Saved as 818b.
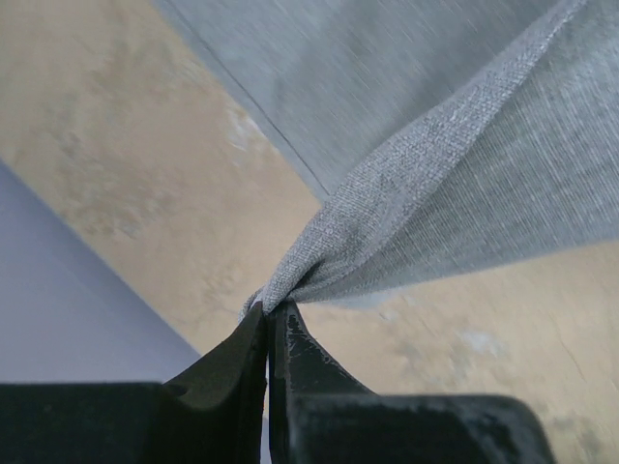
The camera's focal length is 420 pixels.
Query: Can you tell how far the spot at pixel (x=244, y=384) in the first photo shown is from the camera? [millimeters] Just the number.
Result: 79
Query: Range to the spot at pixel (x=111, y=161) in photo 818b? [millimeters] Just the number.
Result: 324
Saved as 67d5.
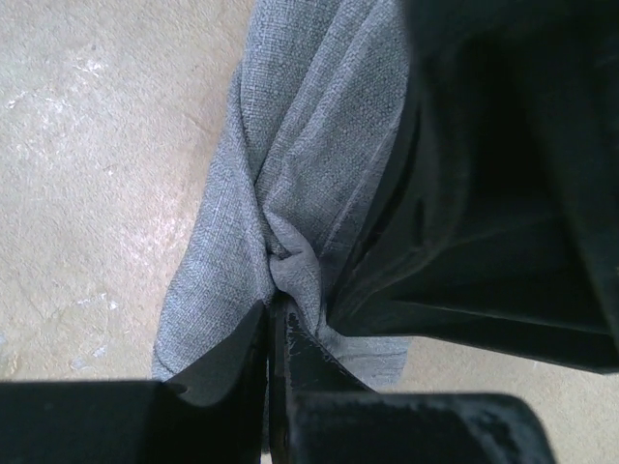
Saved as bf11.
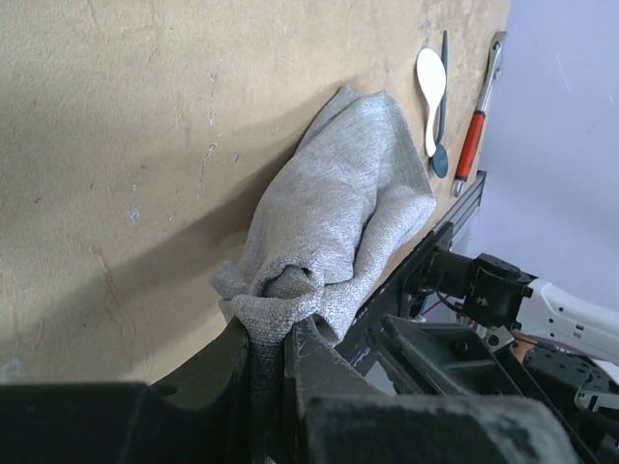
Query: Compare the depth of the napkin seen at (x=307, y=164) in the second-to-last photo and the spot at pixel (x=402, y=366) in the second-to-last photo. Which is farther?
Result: spot at pixel (x=402, y=366) in the second-to-last photo
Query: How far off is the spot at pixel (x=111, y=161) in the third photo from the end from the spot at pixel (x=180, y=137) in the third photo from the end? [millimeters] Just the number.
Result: 75
